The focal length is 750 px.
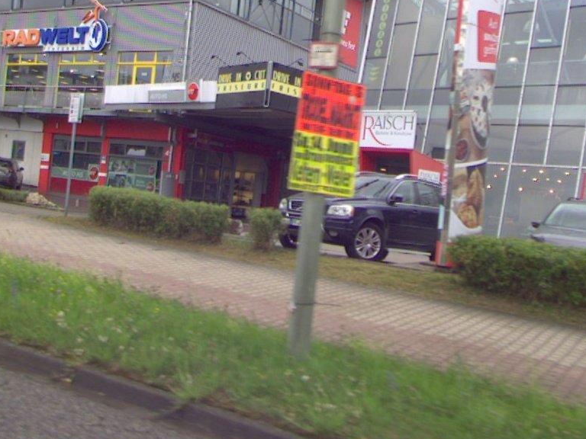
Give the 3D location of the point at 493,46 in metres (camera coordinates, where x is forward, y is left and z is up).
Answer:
(12.92, -3.40, 2.85)

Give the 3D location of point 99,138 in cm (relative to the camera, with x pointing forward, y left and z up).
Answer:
(3608, 942, 381)

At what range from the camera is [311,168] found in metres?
5.71

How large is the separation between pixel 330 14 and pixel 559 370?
3.97 m

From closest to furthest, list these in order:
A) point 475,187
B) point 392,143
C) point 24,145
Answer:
point 475,187, point 392,143, point 24,145

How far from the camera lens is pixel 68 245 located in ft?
38.5

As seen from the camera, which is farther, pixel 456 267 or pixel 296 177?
pixel 456 267

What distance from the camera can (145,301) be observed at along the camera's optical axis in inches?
269

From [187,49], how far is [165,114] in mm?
3602

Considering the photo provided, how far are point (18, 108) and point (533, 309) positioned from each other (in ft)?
104

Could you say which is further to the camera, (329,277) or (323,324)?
(329,277)

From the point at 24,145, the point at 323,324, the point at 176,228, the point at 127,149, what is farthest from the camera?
the point at 24,145

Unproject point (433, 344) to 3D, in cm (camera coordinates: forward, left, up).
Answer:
(777, -141, -121)

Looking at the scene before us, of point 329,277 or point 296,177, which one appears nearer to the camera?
point 296,177

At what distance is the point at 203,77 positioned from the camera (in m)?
33.9

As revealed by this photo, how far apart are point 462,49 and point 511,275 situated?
3.72 meters

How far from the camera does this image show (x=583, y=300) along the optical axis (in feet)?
34.3

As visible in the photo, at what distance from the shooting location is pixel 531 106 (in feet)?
80.5

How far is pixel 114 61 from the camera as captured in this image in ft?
116

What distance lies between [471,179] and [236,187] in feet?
97.4

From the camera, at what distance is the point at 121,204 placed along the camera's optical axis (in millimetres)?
14411

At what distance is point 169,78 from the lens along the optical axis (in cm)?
3237

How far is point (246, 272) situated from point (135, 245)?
2454 millimetres
